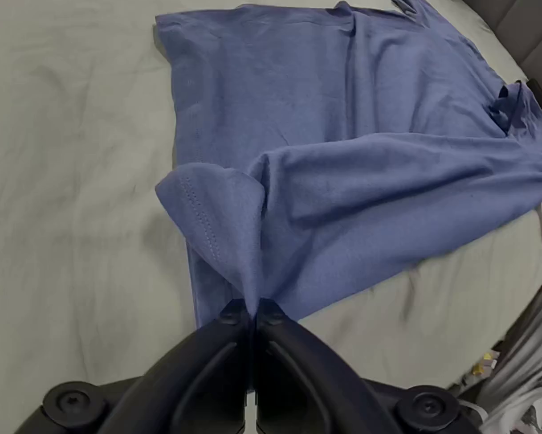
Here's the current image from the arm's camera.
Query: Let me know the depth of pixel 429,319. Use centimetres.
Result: 18.1 cm from the camera.
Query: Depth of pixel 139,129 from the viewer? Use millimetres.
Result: I'd estimate 184 mm.
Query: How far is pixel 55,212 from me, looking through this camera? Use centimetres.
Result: Maybe 15.2 cm.
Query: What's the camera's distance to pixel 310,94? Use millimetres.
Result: Around 217 mm.
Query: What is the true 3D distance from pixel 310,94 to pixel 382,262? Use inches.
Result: Somewhere around 6.3 in.
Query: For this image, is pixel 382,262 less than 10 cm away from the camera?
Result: nope
